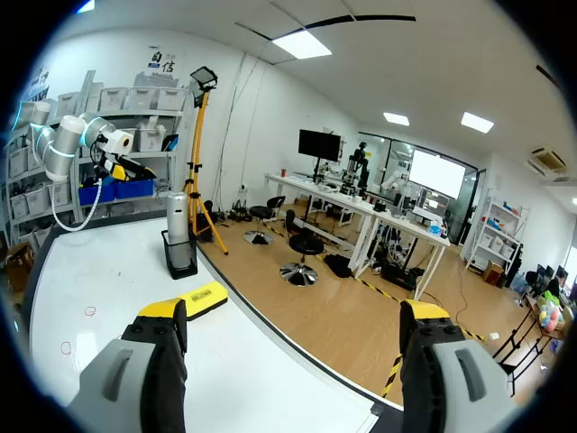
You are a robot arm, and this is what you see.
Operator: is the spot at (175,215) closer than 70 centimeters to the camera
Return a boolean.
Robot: True
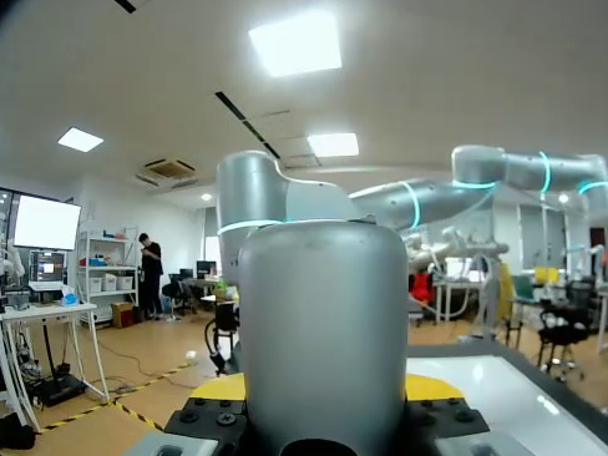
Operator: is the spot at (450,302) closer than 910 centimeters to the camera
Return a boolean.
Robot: True
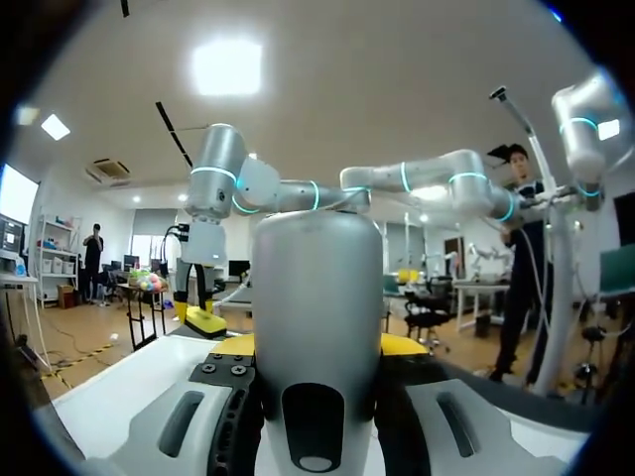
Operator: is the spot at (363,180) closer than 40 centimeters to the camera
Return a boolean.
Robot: False
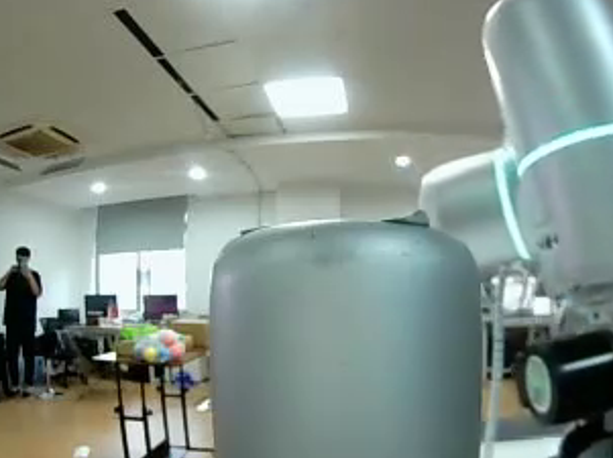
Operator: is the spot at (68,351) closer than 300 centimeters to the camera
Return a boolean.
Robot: False
